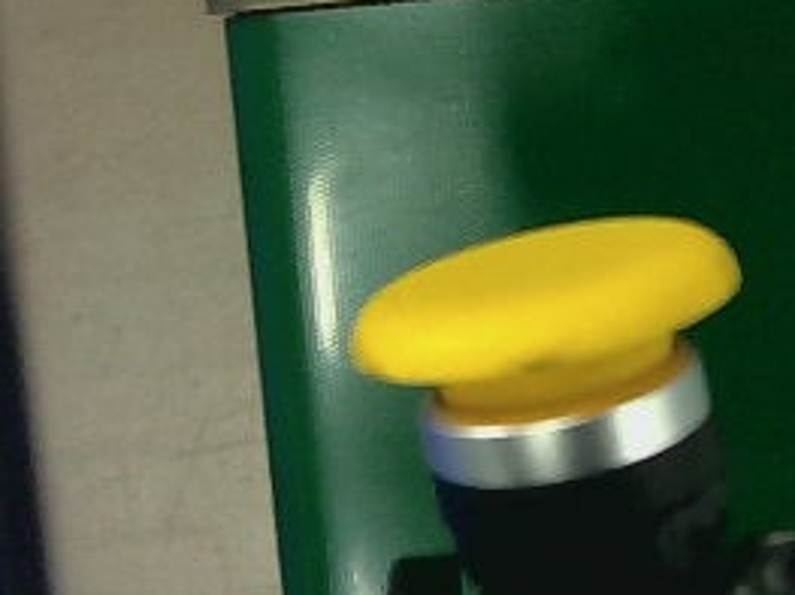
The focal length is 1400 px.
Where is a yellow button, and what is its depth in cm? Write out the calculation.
Pixel: (548, 321)
Edges: (355, 355), (737, 292)
Span in pixels = sqrt((737 - 355)**2 + (355 - 292)**2) = 387 px
True span ~ 4.3 cm
Depth = focal length * true span / span in pixels = 1400 * 4.3 / 387 = 15.6 cm
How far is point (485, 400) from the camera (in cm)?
14.3
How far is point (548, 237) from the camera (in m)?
0.16
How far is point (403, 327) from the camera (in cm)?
14.8
